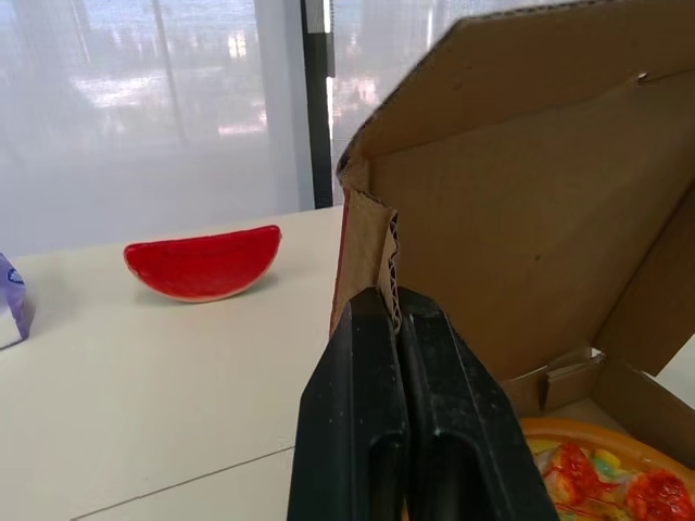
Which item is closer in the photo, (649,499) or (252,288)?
(649,499)

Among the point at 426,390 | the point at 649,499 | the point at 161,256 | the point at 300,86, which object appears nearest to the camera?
the point at 426,390

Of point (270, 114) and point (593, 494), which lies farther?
point (270, 114)

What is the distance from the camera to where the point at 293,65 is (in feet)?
2.275

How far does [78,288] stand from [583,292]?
0.459 metres

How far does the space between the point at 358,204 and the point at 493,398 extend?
1.78 inches

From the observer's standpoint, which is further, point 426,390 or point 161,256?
point 161,256

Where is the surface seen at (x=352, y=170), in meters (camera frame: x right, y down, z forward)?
(0.001, -0.021, 0.099)

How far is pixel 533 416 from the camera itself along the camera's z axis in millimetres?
277

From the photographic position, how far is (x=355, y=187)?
0.095 meters

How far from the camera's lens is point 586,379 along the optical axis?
27.2 centimetres

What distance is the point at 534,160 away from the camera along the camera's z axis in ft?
0.487

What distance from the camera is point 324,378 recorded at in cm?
6.6

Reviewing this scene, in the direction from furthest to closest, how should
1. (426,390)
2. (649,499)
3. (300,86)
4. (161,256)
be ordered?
(300,86) → (161,256) → (649,499) → (426,390)

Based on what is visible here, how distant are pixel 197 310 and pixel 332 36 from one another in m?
0.506

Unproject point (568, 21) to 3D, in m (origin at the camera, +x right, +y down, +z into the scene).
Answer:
(0.034, -0.037, 0.065)

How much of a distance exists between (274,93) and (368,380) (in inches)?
28.05

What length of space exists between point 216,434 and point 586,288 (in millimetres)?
240

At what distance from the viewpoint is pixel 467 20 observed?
0.058m

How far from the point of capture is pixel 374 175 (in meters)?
0.114

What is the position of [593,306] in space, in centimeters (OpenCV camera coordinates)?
(14.3, 2.7, 24.8)

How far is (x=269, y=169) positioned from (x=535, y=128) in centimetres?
65.2

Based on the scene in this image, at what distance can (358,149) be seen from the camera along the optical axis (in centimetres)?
9.8
